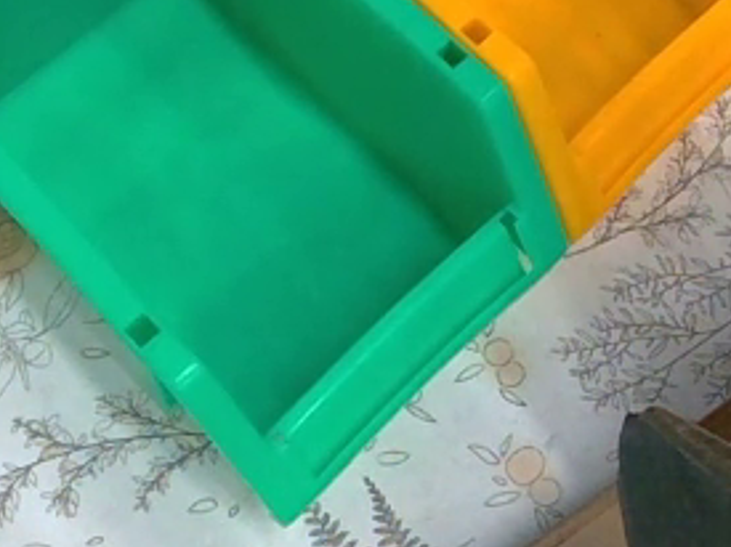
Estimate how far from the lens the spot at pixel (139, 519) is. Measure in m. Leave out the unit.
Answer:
0.342
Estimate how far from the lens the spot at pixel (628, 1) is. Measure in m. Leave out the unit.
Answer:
0.409
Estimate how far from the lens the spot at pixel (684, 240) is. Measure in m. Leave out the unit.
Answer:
0.384
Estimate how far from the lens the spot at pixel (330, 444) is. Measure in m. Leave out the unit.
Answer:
0.319
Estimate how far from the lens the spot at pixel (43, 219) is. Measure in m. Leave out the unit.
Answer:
0.287
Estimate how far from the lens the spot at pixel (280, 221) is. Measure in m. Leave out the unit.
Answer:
0.374
